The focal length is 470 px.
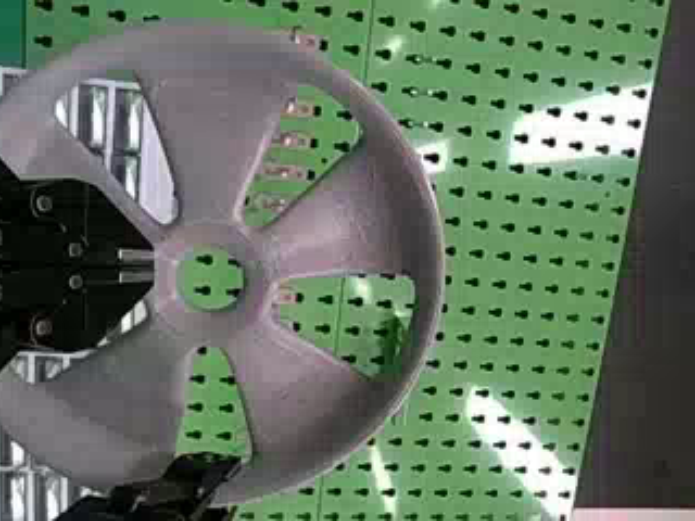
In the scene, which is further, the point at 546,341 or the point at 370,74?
the point at 546,341

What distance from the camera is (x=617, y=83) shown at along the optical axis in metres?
0.79

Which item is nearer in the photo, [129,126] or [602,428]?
[129,126]

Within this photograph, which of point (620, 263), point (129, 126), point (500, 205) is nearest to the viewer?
point (129, 126)

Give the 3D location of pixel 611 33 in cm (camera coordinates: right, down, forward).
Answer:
(43.4, -37.3, 77.4)

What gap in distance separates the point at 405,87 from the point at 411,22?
0.322 feet

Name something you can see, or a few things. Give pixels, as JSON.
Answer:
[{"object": "wheel", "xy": [348, 218]}]

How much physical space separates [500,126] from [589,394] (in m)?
0.52

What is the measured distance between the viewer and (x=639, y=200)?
2.933 ft

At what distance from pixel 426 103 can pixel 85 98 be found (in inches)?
19.07

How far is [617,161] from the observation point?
80.9 cm

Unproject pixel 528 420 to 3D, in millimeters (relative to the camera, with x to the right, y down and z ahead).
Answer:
(332, 293, 860)

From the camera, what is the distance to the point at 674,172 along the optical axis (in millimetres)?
893

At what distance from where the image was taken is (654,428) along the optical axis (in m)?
0.98

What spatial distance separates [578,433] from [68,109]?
96.9 centimetres

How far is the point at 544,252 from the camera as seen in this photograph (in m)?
0.81

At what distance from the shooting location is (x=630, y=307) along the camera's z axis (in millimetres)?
929

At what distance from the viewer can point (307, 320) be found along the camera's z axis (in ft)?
2.54
